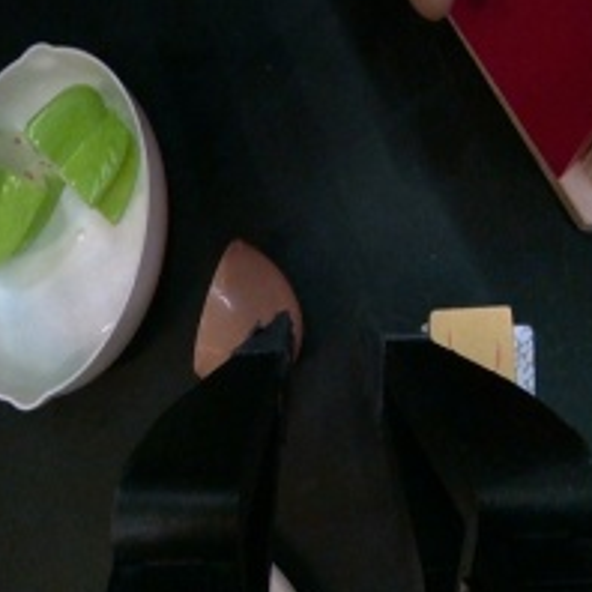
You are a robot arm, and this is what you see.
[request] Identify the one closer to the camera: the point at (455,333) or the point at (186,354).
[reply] point at (455,333)
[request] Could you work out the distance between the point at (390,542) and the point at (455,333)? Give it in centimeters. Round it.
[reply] 5
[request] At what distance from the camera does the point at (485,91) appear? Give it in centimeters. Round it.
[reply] 13
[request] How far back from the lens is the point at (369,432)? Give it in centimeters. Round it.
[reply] 13
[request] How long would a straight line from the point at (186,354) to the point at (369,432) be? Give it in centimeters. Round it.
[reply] 6
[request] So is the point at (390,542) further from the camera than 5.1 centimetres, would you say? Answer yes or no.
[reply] yes
